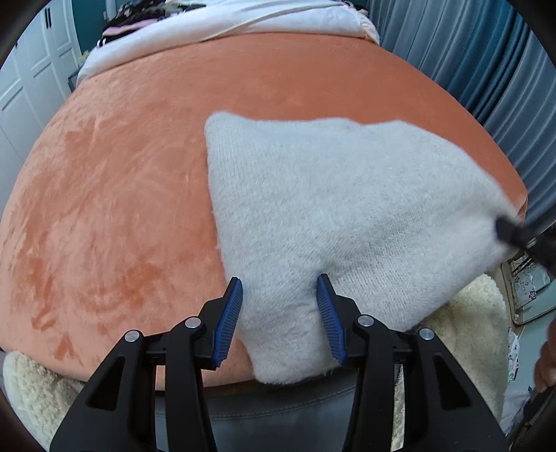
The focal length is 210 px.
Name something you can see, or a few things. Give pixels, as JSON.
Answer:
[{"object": "knit", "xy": [347, 208]}]

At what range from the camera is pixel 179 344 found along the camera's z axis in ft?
0.212

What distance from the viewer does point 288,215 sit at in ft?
0.519

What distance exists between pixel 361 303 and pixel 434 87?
1.156 metres

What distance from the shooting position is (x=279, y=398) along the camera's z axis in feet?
0.497

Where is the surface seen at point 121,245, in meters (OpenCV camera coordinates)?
(-0.166, 0.019, 0.184)

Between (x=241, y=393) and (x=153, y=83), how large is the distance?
0.636 m

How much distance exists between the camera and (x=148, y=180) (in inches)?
9.48

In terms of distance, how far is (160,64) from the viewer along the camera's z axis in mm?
465

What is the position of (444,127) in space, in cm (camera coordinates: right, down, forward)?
(48.7, -29.4, 43.5)

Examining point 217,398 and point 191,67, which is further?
point 191,67

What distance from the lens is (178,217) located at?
0.208 metres

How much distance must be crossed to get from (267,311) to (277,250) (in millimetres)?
42

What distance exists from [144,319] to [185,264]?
0.216ft

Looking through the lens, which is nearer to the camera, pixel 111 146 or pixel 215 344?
pixel 215 344

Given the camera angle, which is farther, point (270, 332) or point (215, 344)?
point (270, 332)

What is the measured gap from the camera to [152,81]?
39.0cm

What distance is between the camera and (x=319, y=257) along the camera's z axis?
14.1 centimetres
